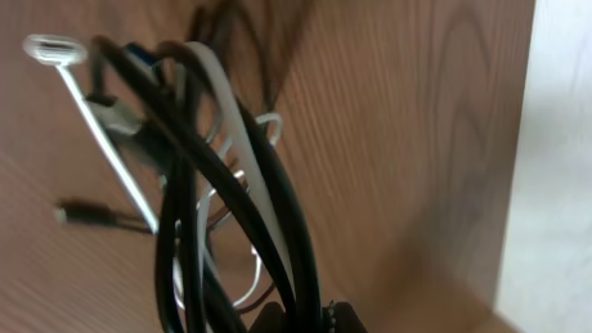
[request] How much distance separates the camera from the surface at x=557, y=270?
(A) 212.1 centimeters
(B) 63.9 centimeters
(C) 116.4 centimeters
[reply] (B)
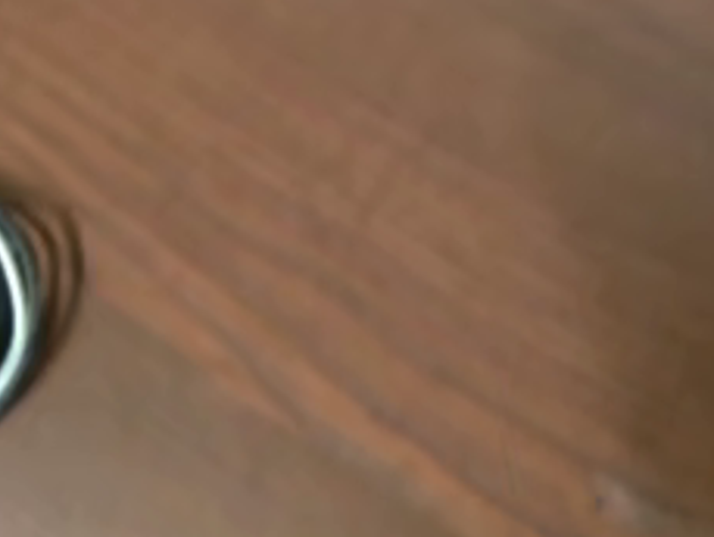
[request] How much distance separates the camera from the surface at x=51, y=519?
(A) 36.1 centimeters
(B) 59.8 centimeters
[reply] (A)
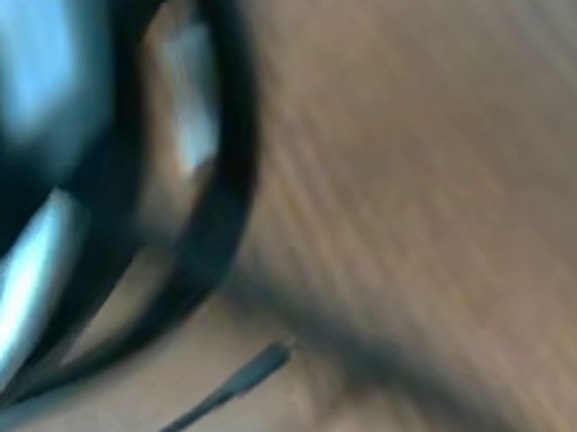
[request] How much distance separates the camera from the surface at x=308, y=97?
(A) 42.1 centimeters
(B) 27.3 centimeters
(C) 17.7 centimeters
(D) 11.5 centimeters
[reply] (A)
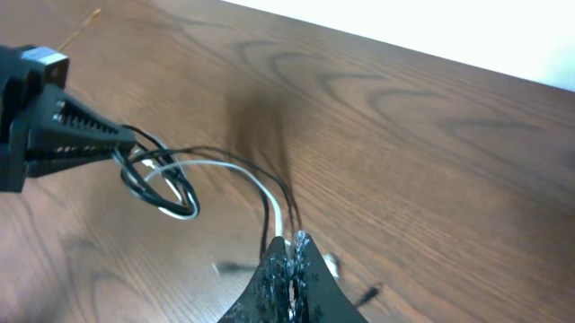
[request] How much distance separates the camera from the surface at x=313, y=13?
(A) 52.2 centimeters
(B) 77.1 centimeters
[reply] (A)
